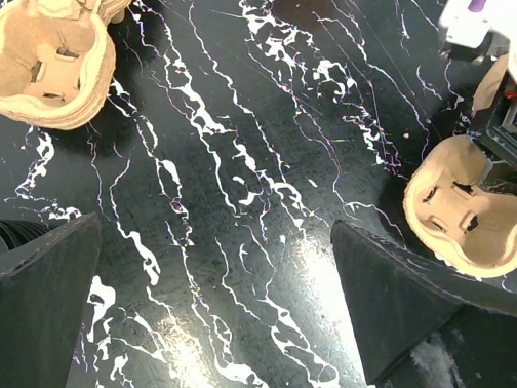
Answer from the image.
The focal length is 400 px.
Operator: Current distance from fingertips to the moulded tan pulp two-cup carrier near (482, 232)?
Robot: 12.0 inches
